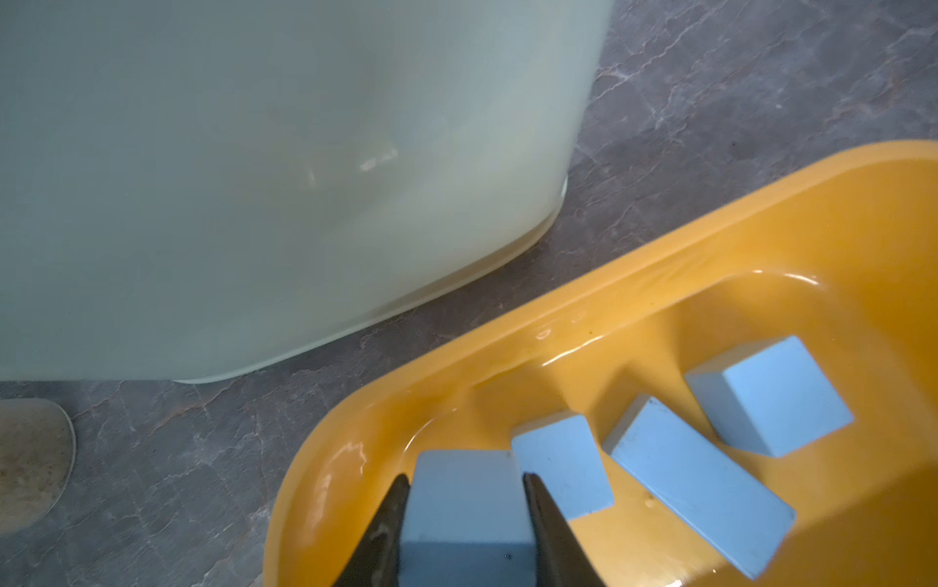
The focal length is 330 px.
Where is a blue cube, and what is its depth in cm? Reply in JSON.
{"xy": [467, 532], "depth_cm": 7.3}
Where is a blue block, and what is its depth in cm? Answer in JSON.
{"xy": [695, 480], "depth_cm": 12.3}
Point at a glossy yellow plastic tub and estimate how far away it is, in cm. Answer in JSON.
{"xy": [812, 259], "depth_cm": 13.8}
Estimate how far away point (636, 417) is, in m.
0.130
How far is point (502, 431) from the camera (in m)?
0.148
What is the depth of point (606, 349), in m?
0.149
